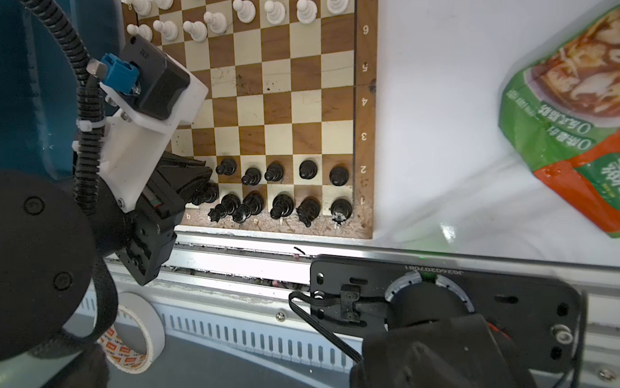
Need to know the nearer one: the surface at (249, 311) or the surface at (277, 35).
the surface at (277, 35)
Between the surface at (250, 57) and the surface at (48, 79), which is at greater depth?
the surface at (48, 79)
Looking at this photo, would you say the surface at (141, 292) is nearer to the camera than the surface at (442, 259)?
no
